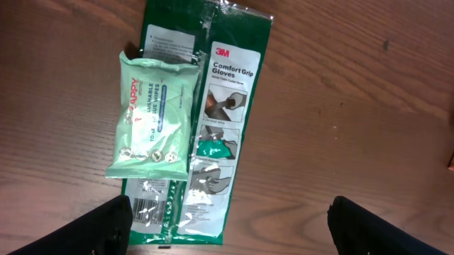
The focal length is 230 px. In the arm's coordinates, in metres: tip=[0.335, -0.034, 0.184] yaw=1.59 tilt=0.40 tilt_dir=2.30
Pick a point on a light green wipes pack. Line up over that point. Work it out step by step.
Light green wipes pack: pixel (158, 82)
Going straight down, the gripper lands at: (182, 130)
Gap right in the picture ~ -0.022 m
Gap up in the picture ~ 0.049 m
Picture right, in the arm's axes = (cos(yaw), sin(yaw)) = (cos(1.59), sin(1.59)) = (-0.019, 1.000)
Picture up, in the arm's axes = (-sin(yaw), cos(yaw)) = (-1.000, -0.019)
Move = gap right * picture right + gap up * picture up = -0.022 * (-0.019, 1.000) + 0.049 * (-1.000, -0.019) = (-0.049, -0.023) m
New position = tip + move = (0.335, -0.034) + (-0.049, -0.023) = (0.286, -0.057) m
Distance to move = sqrt((-0.049)**2 + (-0.023)**2) = 0.054 m
Lined up already (within 0.02 m)? 0.054 >= 0.02, so no
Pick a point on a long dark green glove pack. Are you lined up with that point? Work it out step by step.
Long dark green glove pack: pixel (208, 34)
Going straight down, the gripper lands at: (182, 130)
Gap right in the picture ~ 0.033 m
Gap up in the picture ~ 0.101 m
Picture right, in the arm's axes = (cos(yaw), sin(yaw)) = (cos(1.59), sin(1.59)) = (-0.019, 1.000)
Picture up, in the arm's axes = (-sin(yaw), cos(yaw)) = (-1.000, -0.019)
Move = gap right * picture right + gap up * picture up = 0.033 * (-0.019, 1.000) + 0.101 * (-1.000, -0.019) = (-0.102, 0.031) m
New position = tip + move = (0.335, -0.034) + (-0.102, 0.031) = (0.233, -0.003) m
Distance to move = sqrt((-0.102)**2 + 0.031**2) = 0.107 m
Lined up (within 0.02 m)? 0.107 >= 0.02, so no
